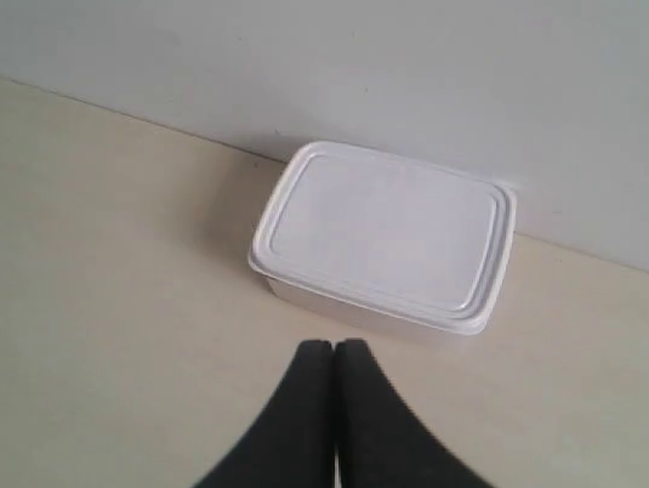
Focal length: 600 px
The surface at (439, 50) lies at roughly 36.5 cm from the camera.
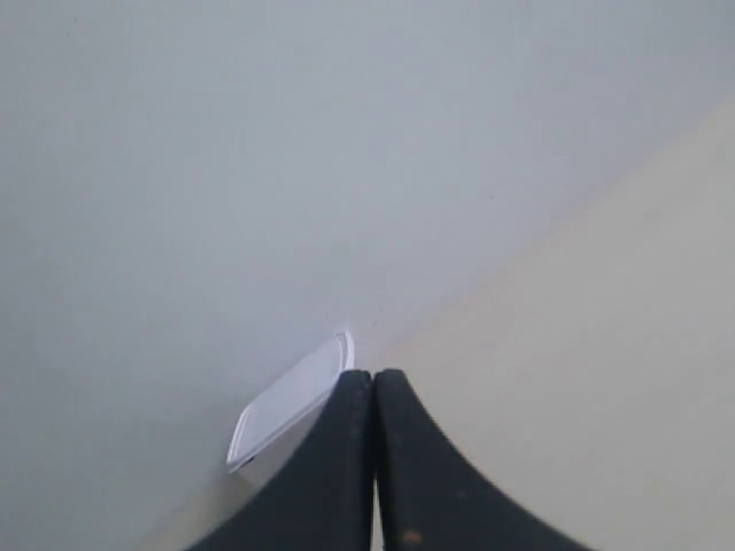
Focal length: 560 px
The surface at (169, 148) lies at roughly 63.9 cm from the camera.
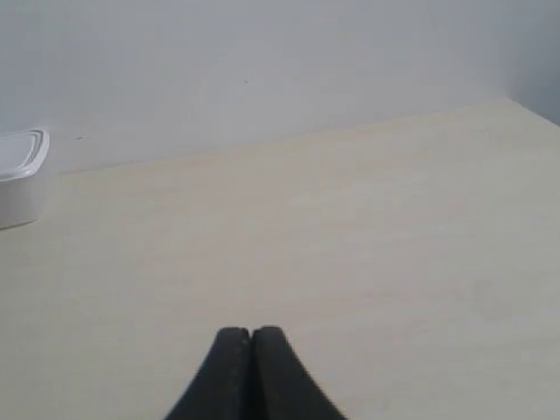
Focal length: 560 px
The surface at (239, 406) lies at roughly 8.6 cm from the camera.
